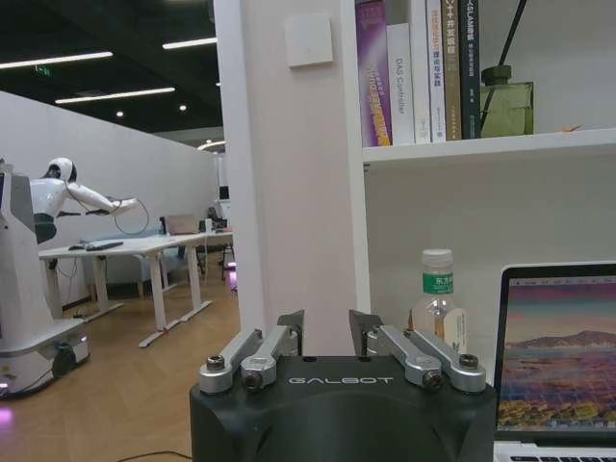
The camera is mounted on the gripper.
- Check which of the small bottle at (x=438, y=303) and the open silver-white laptop at (x=558, y=366) is farther from the camera.
- the small bottle
- Could you check which is nearer to the camera, point (x=90, y=376) or point (x=520, y=145)?
- point (x=520, y=145)
- Is it the case that point (x=156, y=81) is closer to the camera than point (x=435, y=144)? Yes or no?
- no
- Distance between the open silver-white laptop at (x=558, y=366) and point (x=90, y=376) please
In cm, please. Say it as you would aloud.
- two hundred sixty-five centimetres
- Distance from point (x=457, y=260) to the small bottle at (x=438, y=303), in cm? Say it as you would aloud.
- twenty-four centimetres
